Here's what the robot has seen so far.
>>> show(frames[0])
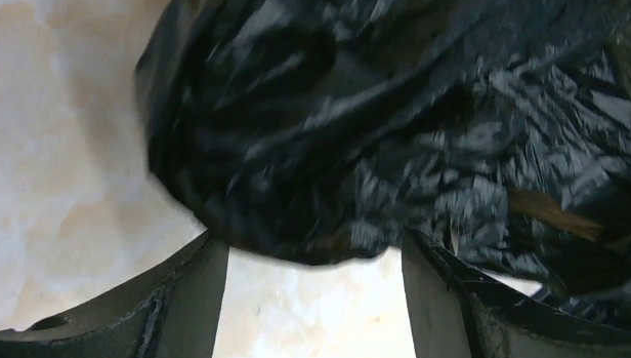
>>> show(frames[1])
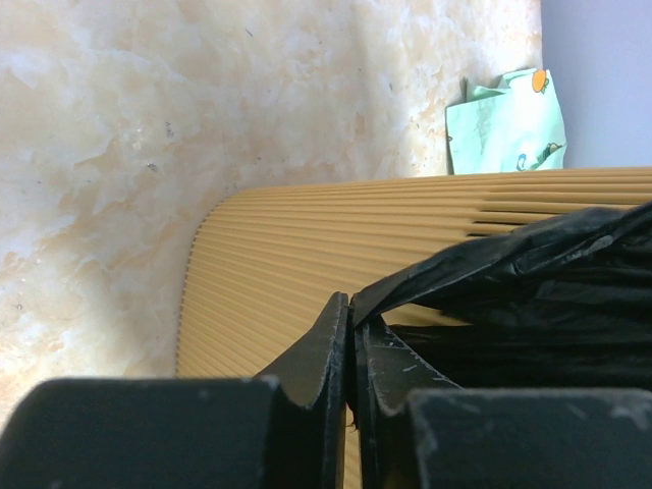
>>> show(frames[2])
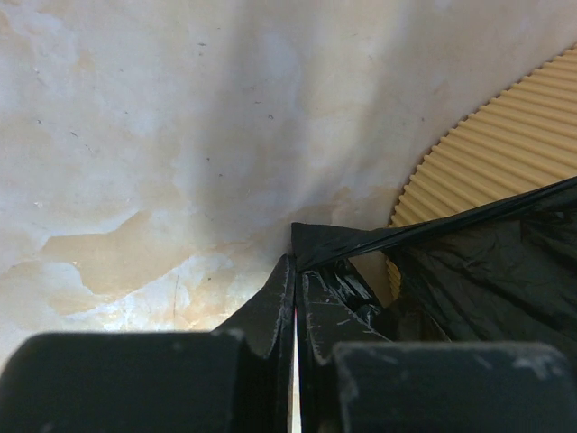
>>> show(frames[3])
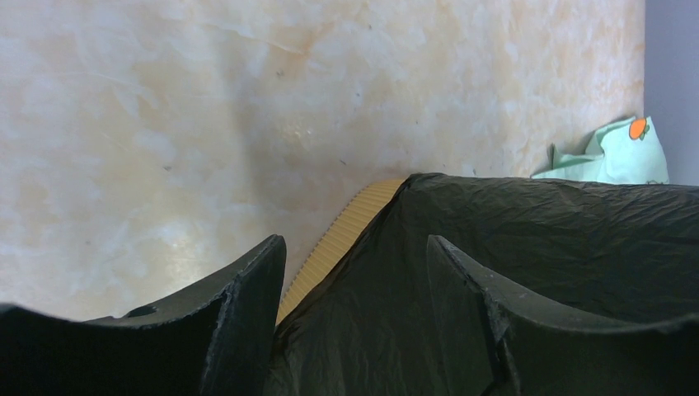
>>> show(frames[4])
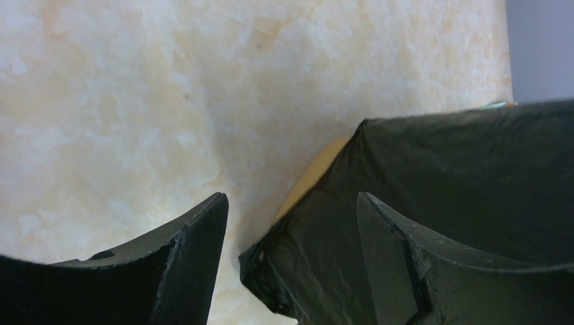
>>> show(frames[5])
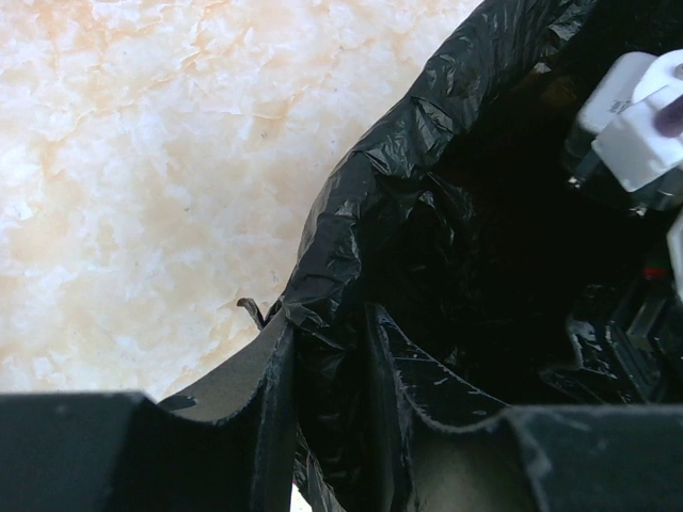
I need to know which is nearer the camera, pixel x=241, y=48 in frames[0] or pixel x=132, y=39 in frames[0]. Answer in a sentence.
Of pixel x=241, y=48 in frames[0] and pixel x=132, y=39 in frames[0], the lower depth value goes to pixel x=241, y=48 in frames[0].
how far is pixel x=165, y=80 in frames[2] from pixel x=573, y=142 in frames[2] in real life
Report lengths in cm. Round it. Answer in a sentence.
The distance from pixel x=573, y=142 in frames[2] to pixel x=165, y=80 in frames[2] is 13 centimeters.
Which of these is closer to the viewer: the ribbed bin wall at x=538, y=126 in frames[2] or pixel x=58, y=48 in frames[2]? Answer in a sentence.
Looking at the ribbed bin wall at x=538, y=126 in frames[2] and pixel x=58, y=48 in frames[2], the camera sits closer to pixel x=58, y=48 in frames[2].
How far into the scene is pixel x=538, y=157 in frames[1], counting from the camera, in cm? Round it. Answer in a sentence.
Along the camera's viewing axis, pixel x=538, y=157 in frames[1] is 66 centimeters out.
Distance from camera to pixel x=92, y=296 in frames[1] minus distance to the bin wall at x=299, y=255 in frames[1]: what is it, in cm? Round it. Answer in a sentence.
Behind the bin wall at x=299, y=255 in frames[1], at a greater camera distance, sits pixel x=92, y=296 in frames[1], by 3 centimeters.
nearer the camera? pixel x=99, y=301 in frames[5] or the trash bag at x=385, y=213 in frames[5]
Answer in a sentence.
Of pixel x=99, y=301 in frames[5] and the trash bag at x=385, y=213 in frames[5], the camera is closer to the trash bag at x=385, y=213 in frames[5].
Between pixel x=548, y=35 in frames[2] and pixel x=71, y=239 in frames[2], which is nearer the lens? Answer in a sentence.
Of pixel x=71, y=239 in frames[2] and pixel x=548, y=35 in frames[2], the camera is closer to pixel x=71, y=239 in frames[2].
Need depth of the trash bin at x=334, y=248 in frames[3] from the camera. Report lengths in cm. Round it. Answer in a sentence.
The distance from the camera to the trash bin at x=334, y=248 in frames[3] comes out to 27 centimeters.
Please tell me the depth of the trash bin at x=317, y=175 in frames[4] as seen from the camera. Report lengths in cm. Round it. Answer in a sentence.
The trash bin at x=317, y=175 in frames[4] appears at a camera distance of 36 centimeters.
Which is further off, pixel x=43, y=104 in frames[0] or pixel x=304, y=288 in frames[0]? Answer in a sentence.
Of the two, pixel x=43, y=104 in frames[0] and pixel x=304, y=288 in frames[0], the farther is pixel x=304, y=288 in frames[0].
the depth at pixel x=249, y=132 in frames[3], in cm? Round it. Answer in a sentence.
Seen from the camera, pixel x=249, y=132 in frames[3] lies at a depth of 25 centimeters.
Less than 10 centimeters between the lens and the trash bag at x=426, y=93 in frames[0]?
No.
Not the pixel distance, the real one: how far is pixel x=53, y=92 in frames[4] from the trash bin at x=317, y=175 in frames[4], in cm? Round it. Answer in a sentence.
The direct distance between pixel x=53, y=92 in frames[4] and the trash bin at x=317, y=175 in frames[4] works out to 27 centimeters.
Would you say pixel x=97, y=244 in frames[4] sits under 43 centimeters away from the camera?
Yes.
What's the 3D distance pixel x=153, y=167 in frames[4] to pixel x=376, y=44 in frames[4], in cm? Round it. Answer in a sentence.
distance from pixel x=153, y=167 in frames[4] to pixel x=376, y=44 in frames[4] is roughly 34 centimeters
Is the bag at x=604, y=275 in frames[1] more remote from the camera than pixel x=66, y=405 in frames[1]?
Yes.
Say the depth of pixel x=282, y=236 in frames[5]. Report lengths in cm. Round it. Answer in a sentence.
Pixel x=282, y=236 in frames[5] has a depth from the camera of 42 centimeters.
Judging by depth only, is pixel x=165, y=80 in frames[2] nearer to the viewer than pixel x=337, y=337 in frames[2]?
No.
